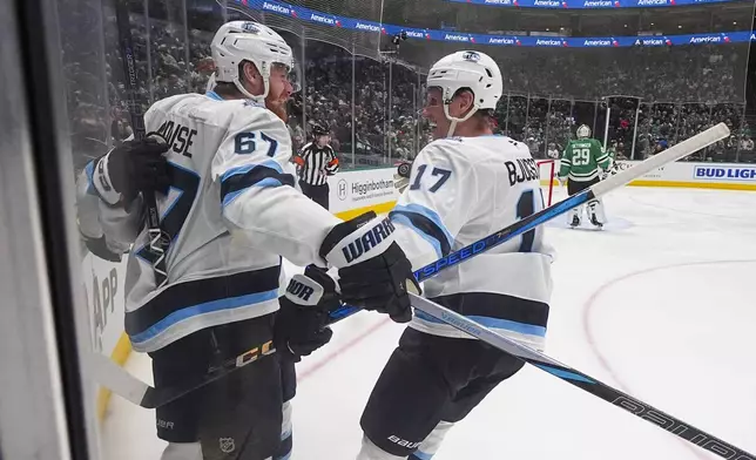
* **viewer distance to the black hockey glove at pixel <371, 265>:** 1.80 m
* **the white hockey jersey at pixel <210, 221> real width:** 0.71 m
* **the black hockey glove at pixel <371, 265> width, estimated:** 0.18 m
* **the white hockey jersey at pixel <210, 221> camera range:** 2.00 m
